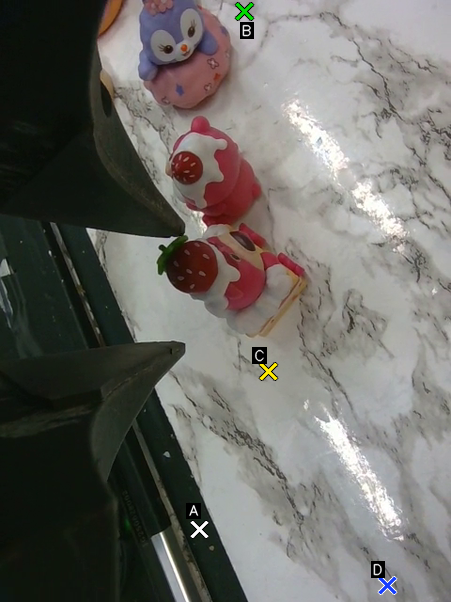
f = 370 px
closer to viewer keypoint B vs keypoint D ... keypoint D
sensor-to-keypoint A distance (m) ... 0.21
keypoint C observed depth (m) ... 0.19
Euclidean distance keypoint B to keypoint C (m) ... 0.21
